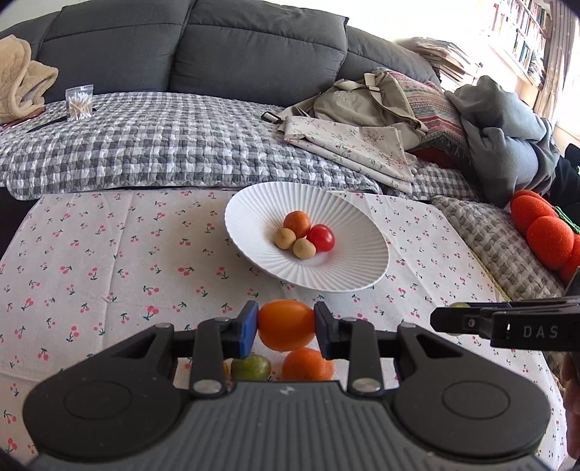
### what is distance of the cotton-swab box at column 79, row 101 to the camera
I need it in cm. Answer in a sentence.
The estimated depth of the cotton-swab box at column 79, row 101 from the camera is 40.8 centimetres.

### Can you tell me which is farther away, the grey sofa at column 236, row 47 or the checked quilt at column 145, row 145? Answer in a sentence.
In terms of distance to the camera, between the grey sofa at column 236, row 47 and the checked quilt at column 145, row 145 the larger belongs to the grey sofa.

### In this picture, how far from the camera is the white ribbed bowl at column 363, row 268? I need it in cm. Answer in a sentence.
From the lens, the white ribbed bowl at column 363, row 268 is about 31.7 centimetres away.

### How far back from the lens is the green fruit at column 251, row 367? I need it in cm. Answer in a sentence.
The image puts the green fruit at column 251, row 367 at a depth of 20.2 centimetres.

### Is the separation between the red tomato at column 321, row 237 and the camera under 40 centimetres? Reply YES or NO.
YES

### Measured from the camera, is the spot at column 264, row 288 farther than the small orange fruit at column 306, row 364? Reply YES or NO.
YES

